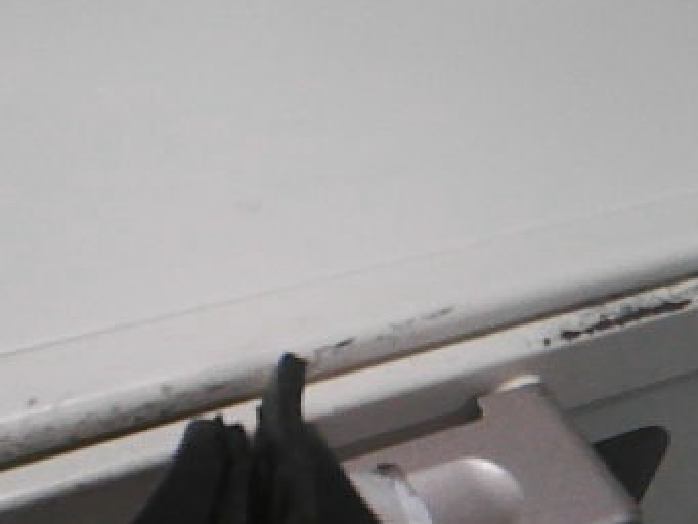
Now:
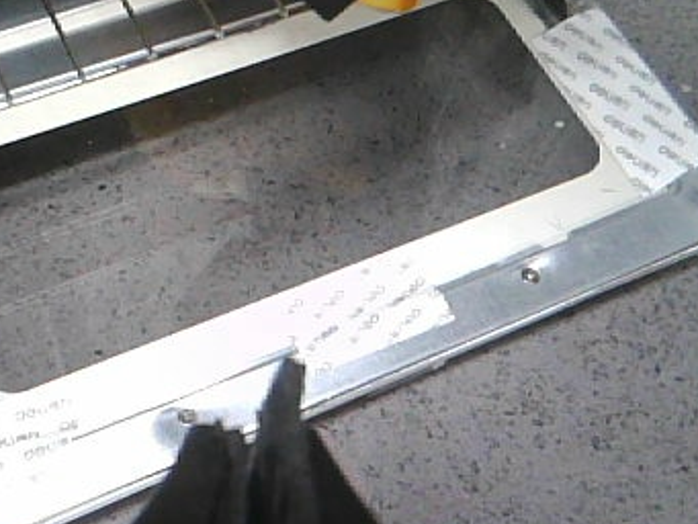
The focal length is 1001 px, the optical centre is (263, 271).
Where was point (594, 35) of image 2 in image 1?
out of view
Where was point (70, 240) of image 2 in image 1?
out of view
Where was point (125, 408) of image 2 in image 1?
out of view
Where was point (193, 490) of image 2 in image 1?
on the gripper
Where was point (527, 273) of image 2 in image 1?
out of view
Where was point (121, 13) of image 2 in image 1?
out of view
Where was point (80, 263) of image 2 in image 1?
out of view
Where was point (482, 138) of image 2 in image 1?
out of view
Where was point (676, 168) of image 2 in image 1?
out of view
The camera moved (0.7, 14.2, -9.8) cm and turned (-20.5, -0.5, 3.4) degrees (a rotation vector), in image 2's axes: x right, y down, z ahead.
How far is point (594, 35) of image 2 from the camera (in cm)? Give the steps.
In image 1: out of view, so can't triangulate
Estimated depth ≈ 36.9 cm
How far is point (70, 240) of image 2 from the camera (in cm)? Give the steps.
In image 1: out of view, so can't triangulate
Estimated depth ≈ 36.5 cm
